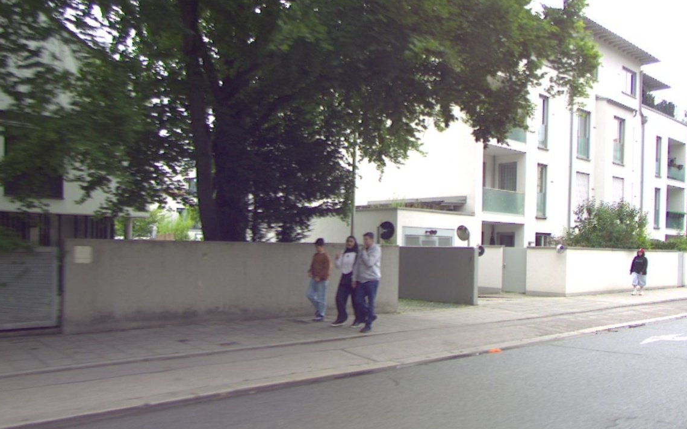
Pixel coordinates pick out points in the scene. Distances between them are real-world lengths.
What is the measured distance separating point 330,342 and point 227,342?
1.70 meters

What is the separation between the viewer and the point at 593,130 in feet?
96.5

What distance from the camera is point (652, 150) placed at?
34278 mm

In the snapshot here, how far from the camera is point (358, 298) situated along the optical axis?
10.9 meters

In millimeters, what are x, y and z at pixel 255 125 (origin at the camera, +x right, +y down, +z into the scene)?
(-1759, -1699, 11919)

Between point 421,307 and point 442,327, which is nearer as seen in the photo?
point 442,327

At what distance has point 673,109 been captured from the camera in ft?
125

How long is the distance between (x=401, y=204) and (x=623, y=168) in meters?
14.1

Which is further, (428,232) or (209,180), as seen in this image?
(428,232)

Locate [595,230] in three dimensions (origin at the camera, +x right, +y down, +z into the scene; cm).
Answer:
(1018, 66, 2476)

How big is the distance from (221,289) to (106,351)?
11.3 feet

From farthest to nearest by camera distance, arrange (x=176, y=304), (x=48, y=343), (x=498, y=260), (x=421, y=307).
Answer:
1. (x=498, y=260)
2. (x=421, y=307)
3. (x=176, y=304)
4. (x=48, y=343)

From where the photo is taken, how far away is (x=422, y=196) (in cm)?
2472

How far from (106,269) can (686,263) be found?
89.3ft

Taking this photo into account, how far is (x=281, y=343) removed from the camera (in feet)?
30.3

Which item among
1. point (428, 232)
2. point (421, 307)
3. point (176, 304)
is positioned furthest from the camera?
point (428, 232)

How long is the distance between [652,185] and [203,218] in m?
29.7

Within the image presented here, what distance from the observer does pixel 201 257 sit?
1072 centimetres

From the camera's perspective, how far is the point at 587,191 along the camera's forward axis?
29065 mm

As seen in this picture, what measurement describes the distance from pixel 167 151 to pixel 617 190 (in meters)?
25.0

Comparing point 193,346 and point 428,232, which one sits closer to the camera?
point 193,346

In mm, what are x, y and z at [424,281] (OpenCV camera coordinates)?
(2412, 1930, 17904)

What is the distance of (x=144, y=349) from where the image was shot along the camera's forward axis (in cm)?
804
